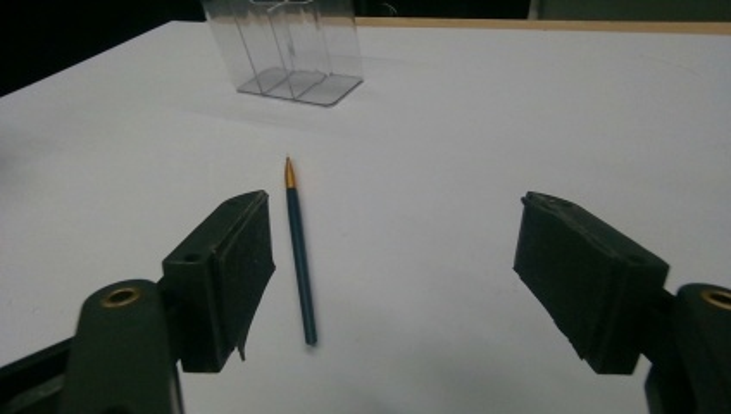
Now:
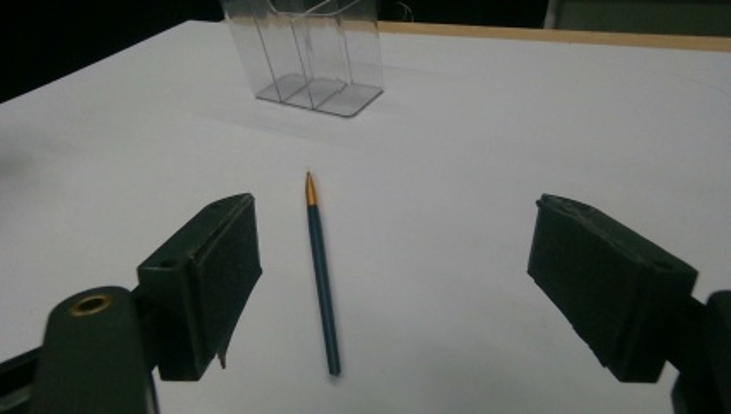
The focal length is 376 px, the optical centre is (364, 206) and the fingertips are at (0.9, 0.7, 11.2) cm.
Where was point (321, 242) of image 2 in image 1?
[300, 226]
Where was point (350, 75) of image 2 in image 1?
[330, 66]
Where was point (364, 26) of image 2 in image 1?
[342, 22]
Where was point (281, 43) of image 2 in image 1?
[262, 40]
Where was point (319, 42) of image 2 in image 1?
[299, 37]
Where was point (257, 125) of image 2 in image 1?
[239, 117]
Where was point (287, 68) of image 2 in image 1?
[267, 62]
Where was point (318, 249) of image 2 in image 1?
[296, 230]
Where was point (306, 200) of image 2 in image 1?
[285, 185]
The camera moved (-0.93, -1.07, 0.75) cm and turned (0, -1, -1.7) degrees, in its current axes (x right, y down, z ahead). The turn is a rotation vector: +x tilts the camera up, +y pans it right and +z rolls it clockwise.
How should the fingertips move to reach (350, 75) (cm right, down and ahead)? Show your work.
Same point in image 1: (330, 66)
Lens distortion: small, but the parallax is too slight for a reliable depth
Estimated depth ~ 30.3 cm
Right of the camera = (x - centre x) * depth / focal length = (350 - 364) * 30.3 / 376 = -1.1 cm
Down from the camera = (y - centre y) * depth / focal length = (75 - 206) * 30.3 / 376 = -10.6 cm
Offset = (right, down, depth) - fingertips = (-1.1, -10.6, 30.3) - (0.9, 0.7, 11.2) = (-2.0, -11.3, 19.1) cm
Would closing now pinch that exact spot? no
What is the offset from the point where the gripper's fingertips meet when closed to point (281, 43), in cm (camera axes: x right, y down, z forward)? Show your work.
Same point in image 1: (262, 40)
Lens distortion: small
With the camera's turn undone = (262, 40) rotated by (0, 1, 1.7) degrees = (274, 38)
Disparity in x = 274 - 281 = -7 px, too small to triangulate
Estimated depth ~ 31.1 cm
Right of the camera = (x - centre x) * depth / focal length = (281 - 364) * 31.1 / 376 = -6.9 cm
Down from the camera = (y - centre y) * depth / focal length = (43 - 206) * 31.1 / 376 = -13.5 cm
Offset = (right, down, depth) - fingertips = (-6.9, -13.5, 31.1) - (0.9, 0.7, 11.2) = (-7.8, -14.2, 19.9) cm
Would closing now pinch that exact spot? no
